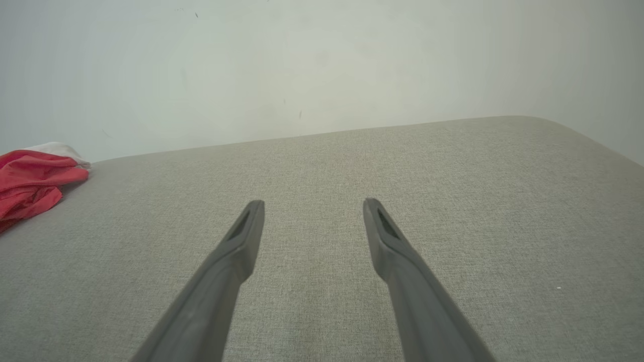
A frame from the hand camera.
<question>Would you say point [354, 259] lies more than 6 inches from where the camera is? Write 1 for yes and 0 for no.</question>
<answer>1</answer>
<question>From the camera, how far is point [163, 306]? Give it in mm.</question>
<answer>That's 213 millimetres.</answer>
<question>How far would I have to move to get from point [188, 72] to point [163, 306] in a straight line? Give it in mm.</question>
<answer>About 609 millimetres, straight-line.</answer>
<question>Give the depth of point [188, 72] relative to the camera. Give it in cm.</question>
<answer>Roughly 61.0 centimetres from the viewpoint.</answer>
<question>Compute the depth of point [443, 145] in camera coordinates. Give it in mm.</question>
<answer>I'd estimate 361 millimetres.</answer>
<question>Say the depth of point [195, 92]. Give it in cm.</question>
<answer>Roughly 63.6 centimetres.</answer>
